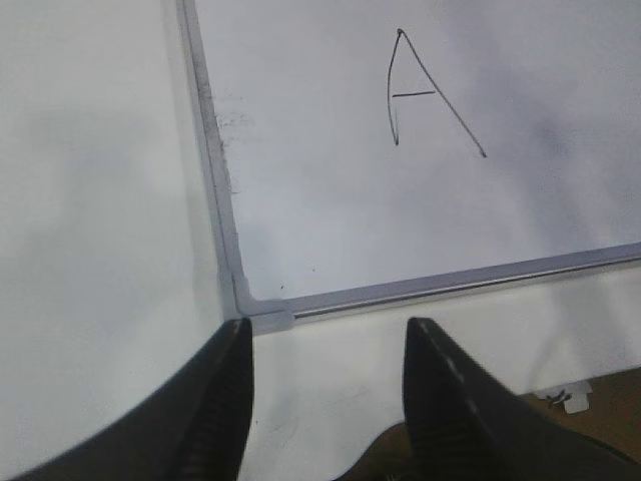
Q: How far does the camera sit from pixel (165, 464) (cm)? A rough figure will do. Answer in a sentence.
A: Pixel (165, 464) sits about 6cm away.
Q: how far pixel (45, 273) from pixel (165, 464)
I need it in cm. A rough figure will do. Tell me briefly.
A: About 33cm apart.
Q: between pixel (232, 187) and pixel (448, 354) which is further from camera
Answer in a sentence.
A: The farther one is pixel (232, 187).
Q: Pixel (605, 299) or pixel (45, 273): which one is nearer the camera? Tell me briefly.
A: Going with pixel (45, 273).
